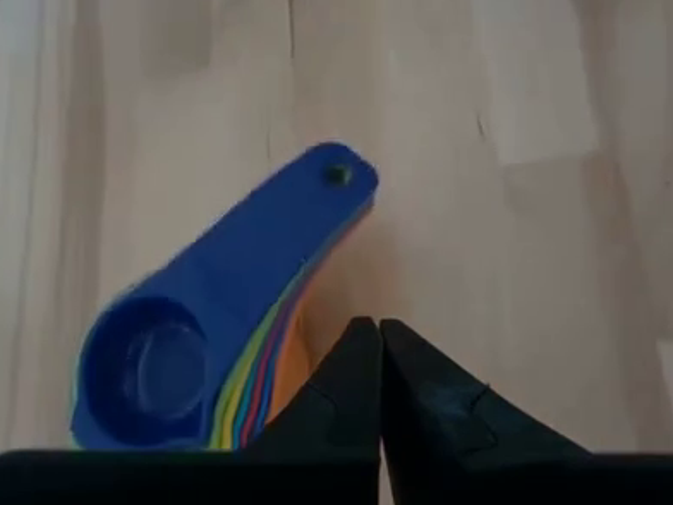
I'd like the distance from the camera to pixel (632, 91).
[A] 22.8 cm
[B] 45.8 cm
Answer: A
Is pixel (387, 224) or is pixel (459, 395) the farther one from the camera?
[A] pixel (459, 395)
[B] pixel (387, 224)
Answer: B
When you look at this picture and think about how far things are from the camera, which would you say is nearer, pixel (570, 311) or pixel (119, 473)?
[A] pixel (119, 473)
[B] pixel (570, 311)
Answer: A
In this photo, does pixel (478, 95) lie less than 20 cm from the point the shot was taken from?
[A] Yes
[B] No
Answer: B
Please tell me the depth of pixel (570, 179) as seen from the camera.
[A] 33.0 cm
[B] 22.7 cm
Answer: B
